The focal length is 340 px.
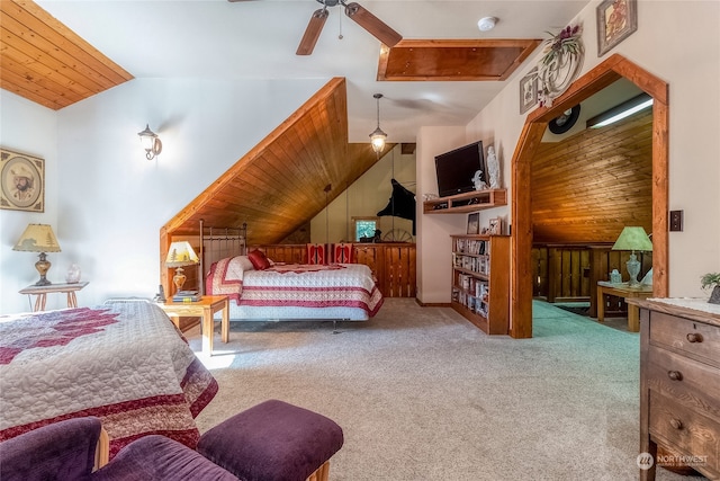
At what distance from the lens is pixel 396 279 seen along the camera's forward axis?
6406mm

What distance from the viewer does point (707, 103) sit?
5.42 feet

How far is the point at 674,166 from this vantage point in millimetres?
1810

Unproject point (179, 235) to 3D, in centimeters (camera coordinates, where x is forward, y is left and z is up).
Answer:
(403, 214, 5)

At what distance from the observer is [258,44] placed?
3070 millimetres

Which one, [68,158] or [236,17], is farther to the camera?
[68,158]

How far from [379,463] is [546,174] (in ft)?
17.0

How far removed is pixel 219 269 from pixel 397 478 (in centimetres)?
320

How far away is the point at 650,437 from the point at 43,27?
4.73m

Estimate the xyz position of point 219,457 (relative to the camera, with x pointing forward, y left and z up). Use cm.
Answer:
(120, 49, -76)

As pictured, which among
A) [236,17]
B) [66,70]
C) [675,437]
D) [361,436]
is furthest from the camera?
[66,70]

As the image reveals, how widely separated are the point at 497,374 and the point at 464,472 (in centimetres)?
131

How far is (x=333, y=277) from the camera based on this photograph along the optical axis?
4.16 m

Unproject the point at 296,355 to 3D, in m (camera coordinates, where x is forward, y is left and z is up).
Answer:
(3.28, 0.61, -1.11)

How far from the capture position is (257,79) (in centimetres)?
382

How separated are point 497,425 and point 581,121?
4.04 metres

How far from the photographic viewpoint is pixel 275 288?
409 cm

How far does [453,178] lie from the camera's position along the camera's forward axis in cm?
477

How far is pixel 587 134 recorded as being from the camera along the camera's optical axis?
4457mm

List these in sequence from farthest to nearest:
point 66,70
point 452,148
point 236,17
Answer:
point 452,148
point 66,70
point 236,17

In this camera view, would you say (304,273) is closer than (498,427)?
No

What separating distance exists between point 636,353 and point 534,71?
2894 mm

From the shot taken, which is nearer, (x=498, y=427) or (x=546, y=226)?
(x=498, y=427)
